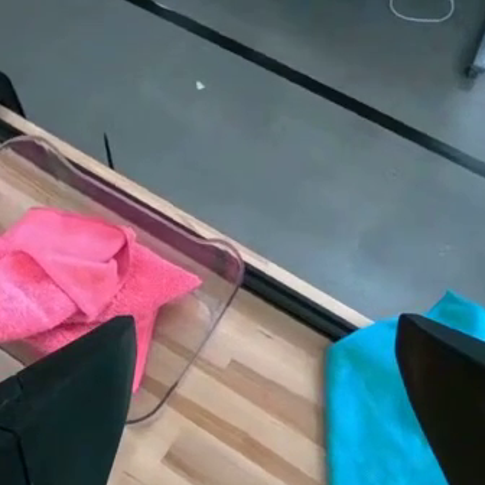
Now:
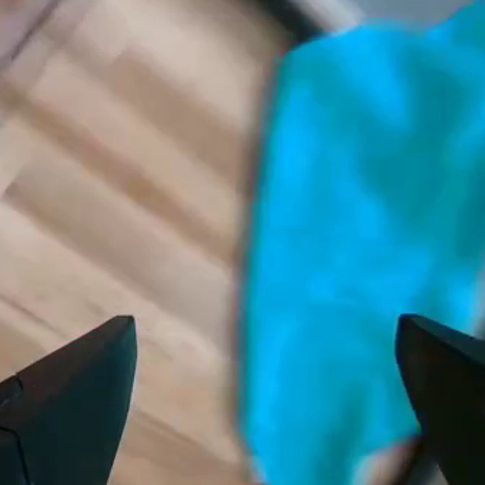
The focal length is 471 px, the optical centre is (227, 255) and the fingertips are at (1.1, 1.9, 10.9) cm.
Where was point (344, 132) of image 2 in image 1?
[377, 391]
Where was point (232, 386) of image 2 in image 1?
out of view
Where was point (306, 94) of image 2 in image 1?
[347, 371]
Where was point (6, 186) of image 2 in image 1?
[164, 453]
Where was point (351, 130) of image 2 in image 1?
[384, 390]
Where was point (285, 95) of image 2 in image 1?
[334, 374]
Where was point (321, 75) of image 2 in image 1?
[354, 357]
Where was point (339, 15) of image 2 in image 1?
[359, 319]
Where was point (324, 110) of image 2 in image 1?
[361, 379]
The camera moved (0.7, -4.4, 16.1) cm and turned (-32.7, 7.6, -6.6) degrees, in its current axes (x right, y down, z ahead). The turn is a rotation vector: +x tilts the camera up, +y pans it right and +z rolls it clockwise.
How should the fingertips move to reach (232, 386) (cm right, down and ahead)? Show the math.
In image 1: out of view, so can't triangulate
Depth by eye ~ 30.9 cm
Right of the camera = (x - centre x) * depth / focal length = (232 - 227) * 30.9 / 471 = 0.3 cm
Down from the camera = (y - centre y) * depth / focal length = (386 - 255) * 30.9 / 471 = 8.6 cm
Offset = (right, down, depth) - fingertips = (0.3, 8.6, 30.9) - (1.1, 1.9, 10.9) = (-0.8, 6.7, 20.0) cm
Would closing now pinch that exact spot? no
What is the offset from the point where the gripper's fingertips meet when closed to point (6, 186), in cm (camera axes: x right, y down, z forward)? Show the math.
In image 1: (164, 453)
Lens distortion: small
Without the rotation = (164, 453) rotated by (32.7, -7.6, 6.6) degrees = (97, 163)
Parallax in x = 97 - 6 = 91 px
Pixels from centre = 97 - 227 = -130 px
Depth = (focal length * move right - pixels from centre * move ahead) / parallax = (471 * 0.7 - (-130) * 16.1) / 91 = (329.7 - (-2093)) / 91 = 2422.7 / 91 = 26.6 cm
Right of the camera = (x - centre x) * depth / focal length = (6 - 227) * 26.6 / 471 = -12.5 cm
Down from the camera = (y - centre y) * depth / focal length = (186 - 255) * 26.6 / 471 = -3.9 cm
Offset = (right, down, depth) - fingertips = (-12.5, -3.9, 26.6) - (1.1, 1.9, 10.9) = (-13.6, -5.8, 15.7) cm
Would closing now pinch that exact spot? no
